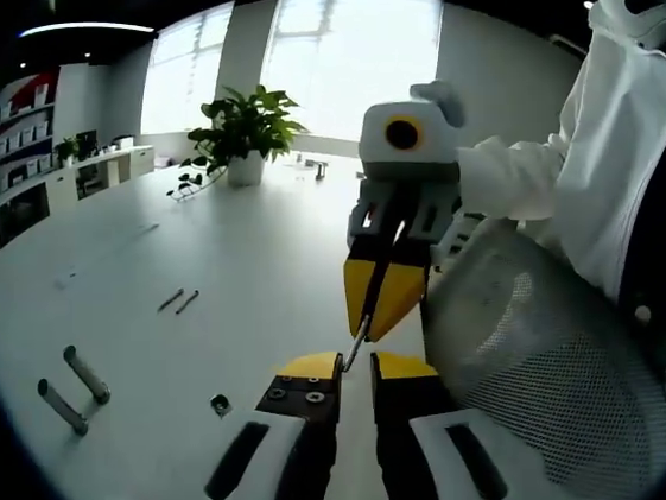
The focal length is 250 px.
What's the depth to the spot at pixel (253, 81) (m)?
2.178
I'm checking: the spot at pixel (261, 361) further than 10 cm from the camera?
yep
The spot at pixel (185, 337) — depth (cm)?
24.4
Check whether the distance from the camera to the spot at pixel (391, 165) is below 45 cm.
yep
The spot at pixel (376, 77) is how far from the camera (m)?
1.973
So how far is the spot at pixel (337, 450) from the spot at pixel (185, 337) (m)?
0.203
